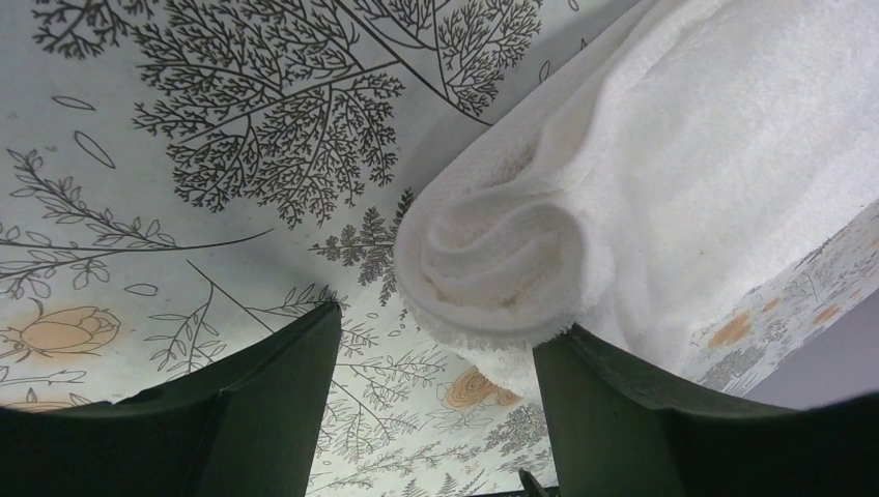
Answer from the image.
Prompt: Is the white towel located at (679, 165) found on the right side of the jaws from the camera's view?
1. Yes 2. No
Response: 1. Yes

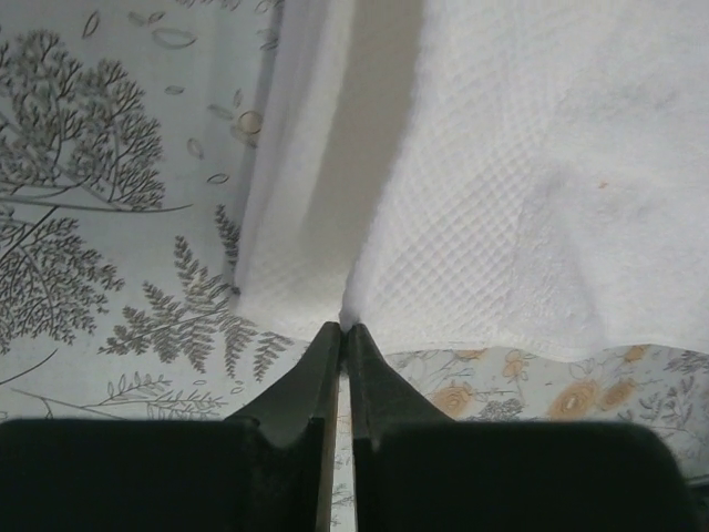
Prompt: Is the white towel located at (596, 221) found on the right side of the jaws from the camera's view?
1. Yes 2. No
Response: 1. Yes

